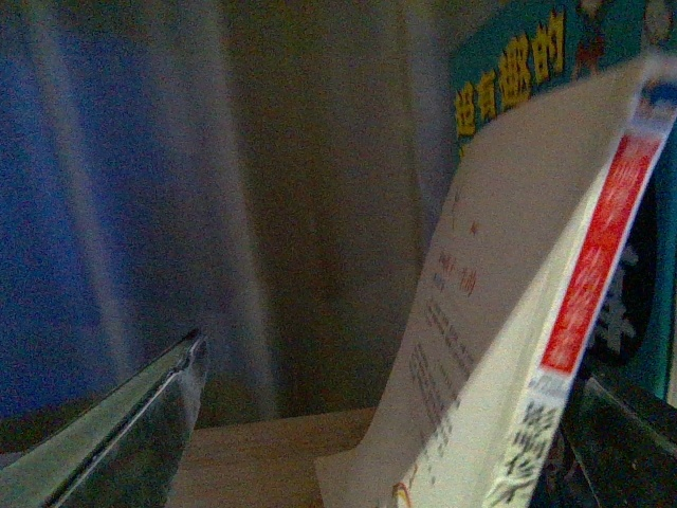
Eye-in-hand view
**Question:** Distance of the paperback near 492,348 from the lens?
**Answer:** 0.105 meters

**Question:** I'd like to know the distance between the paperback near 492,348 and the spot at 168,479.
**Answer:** 0.079 meters

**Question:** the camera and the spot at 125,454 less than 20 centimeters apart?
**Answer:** yes

